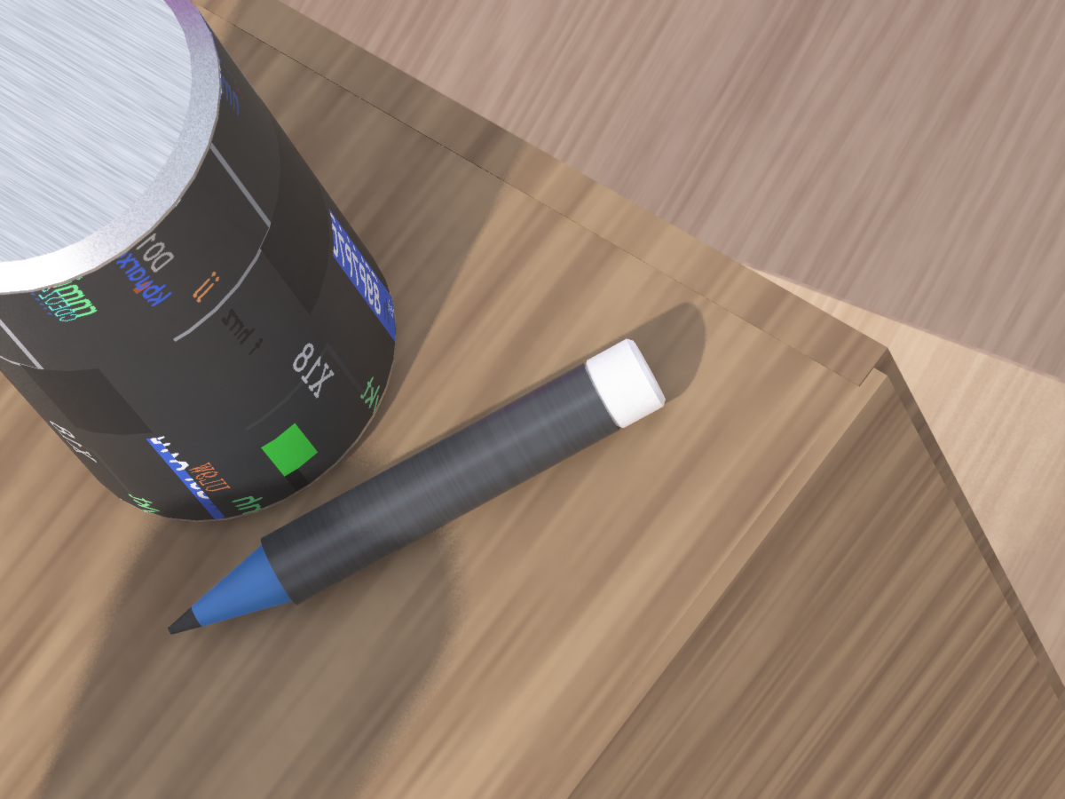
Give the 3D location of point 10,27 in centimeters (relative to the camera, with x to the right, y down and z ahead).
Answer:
(-10.0, -7.1, 87.0)

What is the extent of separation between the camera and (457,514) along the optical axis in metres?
0.91

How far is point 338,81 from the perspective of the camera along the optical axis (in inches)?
38.50

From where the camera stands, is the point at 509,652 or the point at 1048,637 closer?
the point at 509,652

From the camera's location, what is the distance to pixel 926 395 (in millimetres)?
1455

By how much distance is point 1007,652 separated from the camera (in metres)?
1.01

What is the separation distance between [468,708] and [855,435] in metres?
0.10

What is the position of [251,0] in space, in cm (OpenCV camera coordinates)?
(-6.2, -8.8, 99.5)

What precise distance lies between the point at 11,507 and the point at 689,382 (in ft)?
0.49

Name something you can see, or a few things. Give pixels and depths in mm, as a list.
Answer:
- marker [436,486]: 908 mm

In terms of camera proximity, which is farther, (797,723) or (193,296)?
(797,723)

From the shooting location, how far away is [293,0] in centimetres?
260.6

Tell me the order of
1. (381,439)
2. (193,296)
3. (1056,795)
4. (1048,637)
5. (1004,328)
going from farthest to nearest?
(1004,328), (1048,637), (1056,795), (381,439), (193,296)

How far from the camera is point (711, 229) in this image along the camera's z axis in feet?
8.04

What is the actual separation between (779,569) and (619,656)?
39mm

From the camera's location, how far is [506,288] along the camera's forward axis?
94.1 cm

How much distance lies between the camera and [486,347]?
36.86 inches

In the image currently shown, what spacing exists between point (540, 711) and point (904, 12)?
1.62 m
